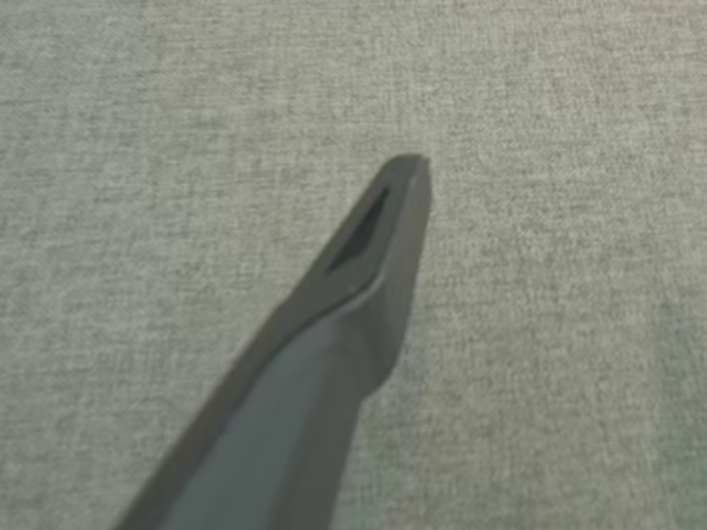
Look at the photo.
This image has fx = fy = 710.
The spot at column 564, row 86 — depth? roughly 13.6 cm
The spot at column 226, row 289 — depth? roughly 12.9 cm
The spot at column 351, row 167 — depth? roughly 13.5 cm
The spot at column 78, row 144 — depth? roughly 14.7 cm
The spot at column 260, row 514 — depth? roughly 7.0 cm
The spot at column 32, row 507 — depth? roughly 12.0 cm
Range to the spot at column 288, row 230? roughly 13.1 cm
